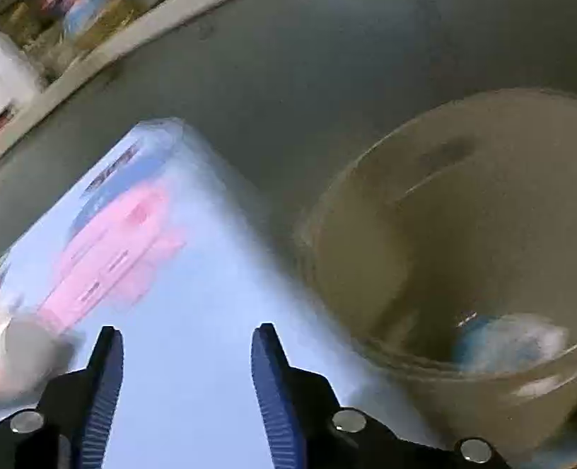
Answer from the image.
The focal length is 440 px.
- So how far away from us is the bin at pixel x=491, y=259 in this picture? Reply in plain English. (Use "null" if it's out of view.)
- Looks like 29.8 cm.
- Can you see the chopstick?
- No
